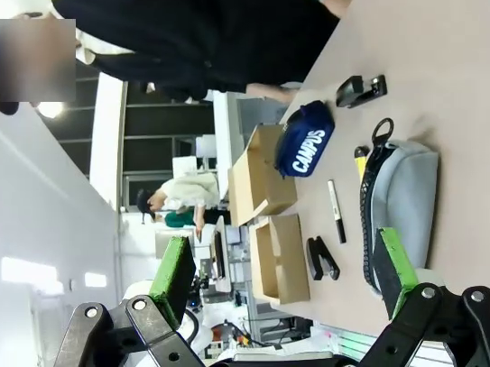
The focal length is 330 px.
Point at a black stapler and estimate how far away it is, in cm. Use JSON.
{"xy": [319, 259], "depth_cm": 69.5}
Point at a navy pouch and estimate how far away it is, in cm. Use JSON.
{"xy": [309, 127], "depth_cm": 66.9}
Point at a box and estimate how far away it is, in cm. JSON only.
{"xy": [277, 254], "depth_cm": 84.1}
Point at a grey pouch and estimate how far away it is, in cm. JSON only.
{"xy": [400, 179], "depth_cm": 37.2}
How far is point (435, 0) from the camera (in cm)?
35.2
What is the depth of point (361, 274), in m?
0.570
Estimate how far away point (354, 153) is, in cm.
57.0
